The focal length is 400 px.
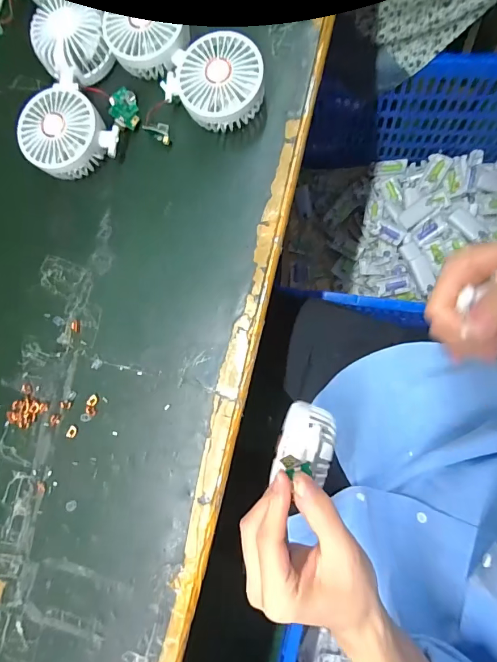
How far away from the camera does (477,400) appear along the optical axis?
1.374 feet

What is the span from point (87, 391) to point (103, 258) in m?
0.15

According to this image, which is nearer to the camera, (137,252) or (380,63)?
(137,252)

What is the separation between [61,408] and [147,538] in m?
0.17

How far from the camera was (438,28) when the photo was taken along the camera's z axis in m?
0.65

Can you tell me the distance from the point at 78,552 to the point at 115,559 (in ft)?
0.14

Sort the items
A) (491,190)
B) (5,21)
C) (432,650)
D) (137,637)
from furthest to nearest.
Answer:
(491,190), (5,21), (137,637), (432,650)

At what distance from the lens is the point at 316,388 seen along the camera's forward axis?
1.718ft

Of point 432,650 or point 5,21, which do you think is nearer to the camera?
point 432,650

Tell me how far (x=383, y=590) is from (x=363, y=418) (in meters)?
0.18

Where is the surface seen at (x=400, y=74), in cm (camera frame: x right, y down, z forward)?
(27.1, -45.7, 71.0)

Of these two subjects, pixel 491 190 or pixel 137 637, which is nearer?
pixel 137 637

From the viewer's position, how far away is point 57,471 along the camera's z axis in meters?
0.44

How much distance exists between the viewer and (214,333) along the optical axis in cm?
42.4

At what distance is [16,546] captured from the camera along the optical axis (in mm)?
437

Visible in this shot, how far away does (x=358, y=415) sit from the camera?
48.5 centimetres

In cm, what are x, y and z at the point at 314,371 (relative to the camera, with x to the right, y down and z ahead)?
(8.7, 5.3, 52.6)

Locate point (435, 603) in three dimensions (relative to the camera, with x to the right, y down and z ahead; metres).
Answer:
(0.180, 0.263, 0.385)

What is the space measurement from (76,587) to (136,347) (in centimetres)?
26.0

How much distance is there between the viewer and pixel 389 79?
720 millimetres

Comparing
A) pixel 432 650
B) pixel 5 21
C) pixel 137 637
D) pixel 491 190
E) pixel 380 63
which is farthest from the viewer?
pixel 491 190

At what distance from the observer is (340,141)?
90.6cm

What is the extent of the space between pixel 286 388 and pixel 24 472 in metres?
0.33
